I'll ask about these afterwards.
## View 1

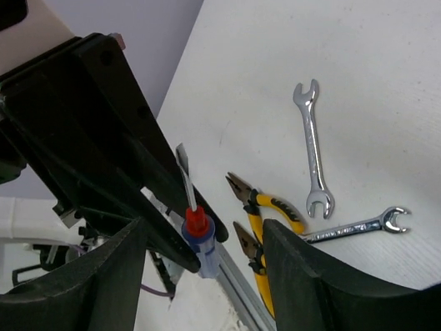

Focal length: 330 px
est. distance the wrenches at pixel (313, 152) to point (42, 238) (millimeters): 405
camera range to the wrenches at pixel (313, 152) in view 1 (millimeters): 382
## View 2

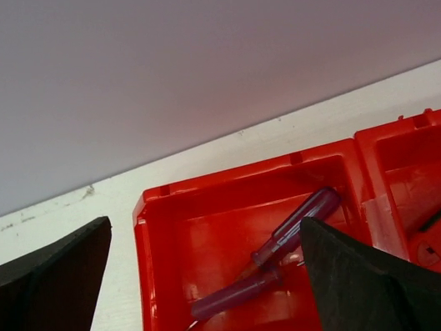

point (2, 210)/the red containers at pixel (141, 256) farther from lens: point (2, 210)
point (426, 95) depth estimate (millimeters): 255
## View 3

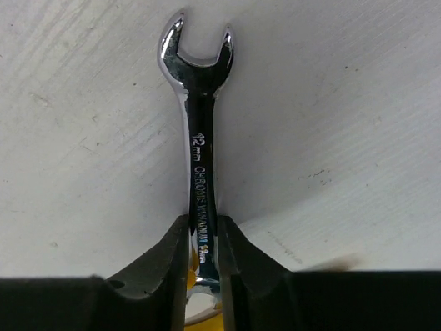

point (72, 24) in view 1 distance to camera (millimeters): 610
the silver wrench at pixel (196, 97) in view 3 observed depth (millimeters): 110
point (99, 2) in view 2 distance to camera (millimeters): 145
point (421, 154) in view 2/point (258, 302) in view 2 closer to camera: point (421, 154) in view 2
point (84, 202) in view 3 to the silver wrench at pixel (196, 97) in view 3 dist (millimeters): 71
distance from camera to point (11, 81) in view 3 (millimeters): 111
